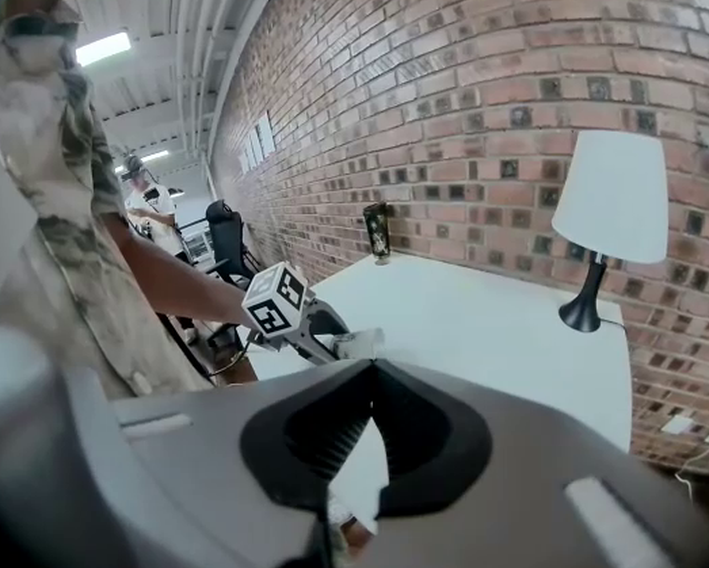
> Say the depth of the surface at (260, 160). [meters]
1.463 meters from the camera.
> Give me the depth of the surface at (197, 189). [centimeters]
375.6 centimeters or so.
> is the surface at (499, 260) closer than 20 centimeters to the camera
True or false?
False.
